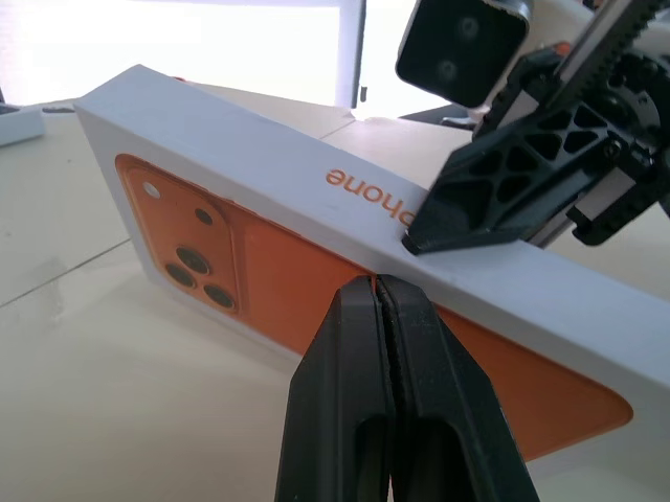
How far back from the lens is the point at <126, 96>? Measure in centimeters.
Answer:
approx. 12.1 centimeters
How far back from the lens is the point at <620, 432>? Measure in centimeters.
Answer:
approx. 10.1 centimeters
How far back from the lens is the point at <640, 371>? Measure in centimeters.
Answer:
approx. 8.5 centimeters
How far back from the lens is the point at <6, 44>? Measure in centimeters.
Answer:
approx. 76.0 centimeters
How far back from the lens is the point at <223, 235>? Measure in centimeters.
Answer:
approx. 13.3 centimeters
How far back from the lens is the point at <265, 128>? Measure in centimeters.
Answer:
approx. 11.8 centimeters
